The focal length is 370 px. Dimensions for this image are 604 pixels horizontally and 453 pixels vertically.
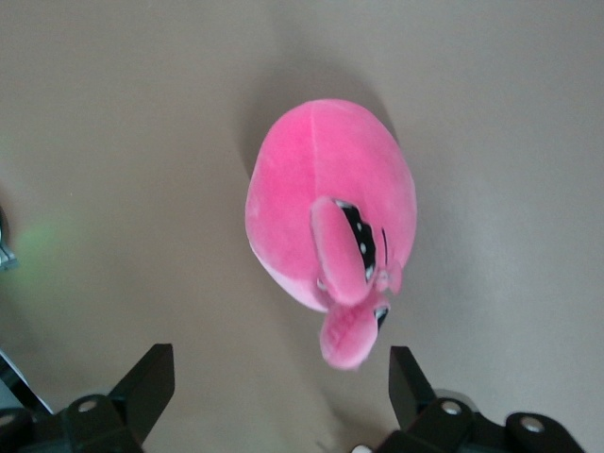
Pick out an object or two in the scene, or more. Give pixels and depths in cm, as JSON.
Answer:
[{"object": "pink toy", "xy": [326, 203], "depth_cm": 20.3}]

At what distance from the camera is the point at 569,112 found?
0.297 m

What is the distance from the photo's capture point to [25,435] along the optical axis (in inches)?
3.79

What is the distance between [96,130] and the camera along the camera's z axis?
40.4 cm

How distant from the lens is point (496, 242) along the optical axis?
35.8 centimetres

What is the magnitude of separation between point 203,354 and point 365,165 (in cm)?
40.7

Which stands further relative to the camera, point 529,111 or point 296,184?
point 529,111

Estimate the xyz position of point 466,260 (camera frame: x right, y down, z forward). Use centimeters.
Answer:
(16.6, 3.0, 37.3)

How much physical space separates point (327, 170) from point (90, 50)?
29.8cm

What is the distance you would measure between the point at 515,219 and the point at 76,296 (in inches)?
22.81

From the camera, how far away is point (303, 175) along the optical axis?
0.249 metres

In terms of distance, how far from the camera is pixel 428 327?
42.2 centimetres

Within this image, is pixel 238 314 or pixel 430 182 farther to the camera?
pixel 238 314

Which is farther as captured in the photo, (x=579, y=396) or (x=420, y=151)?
(x=579, y=396)

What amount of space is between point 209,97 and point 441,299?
1.057 ft

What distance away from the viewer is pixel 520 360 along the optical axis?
1.359 feet

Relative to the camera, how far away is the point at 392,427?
0.510 metres

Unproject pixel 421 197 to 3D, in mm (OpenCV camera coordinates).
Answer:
(114, -32, 356)
